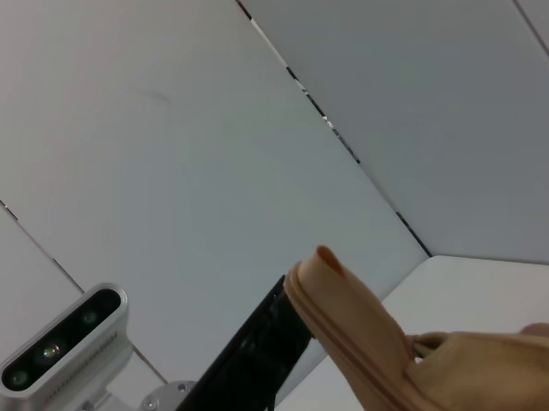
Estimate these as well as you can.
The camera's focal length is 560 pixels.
Q1. Nearer to camera: the surface at column 307, row 61, or the surface at column 527, row 59?
A1. surface at column 527, row 59

Q2. Nearer to camera: the surface at column 536, row 289, or the surface at column 373, row 225?
A2. surface at column 536, row 289

Q3. Nearer to camera: the surface at column 64, row 293, or the surface at column 423, row 76?
A3. surface at column 423, row 76

Q4. the depth at the surface at column 402, row 96? (Unit: cm) Leave out the unit.
A4. 63.7

Q5. How far do you reckon the surface at column 402, row 96 is from the surface at column 64, row 293? (Unit: cm) Leave out the unit.
A5. 48.4

